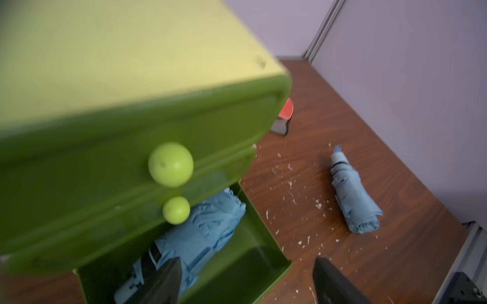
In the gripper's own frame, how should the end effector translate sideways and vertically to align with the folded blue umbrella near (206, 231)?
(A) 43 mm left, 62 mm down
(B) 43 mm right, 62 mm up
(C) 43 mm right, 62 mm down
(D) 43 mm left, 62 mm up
(A)

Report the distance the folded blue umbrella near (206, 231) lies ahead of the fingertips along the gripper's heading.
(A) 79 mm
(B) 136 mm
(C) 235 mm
(A)

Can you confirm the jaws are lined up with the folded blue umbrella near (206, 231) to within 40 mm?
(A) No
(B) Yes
(A)

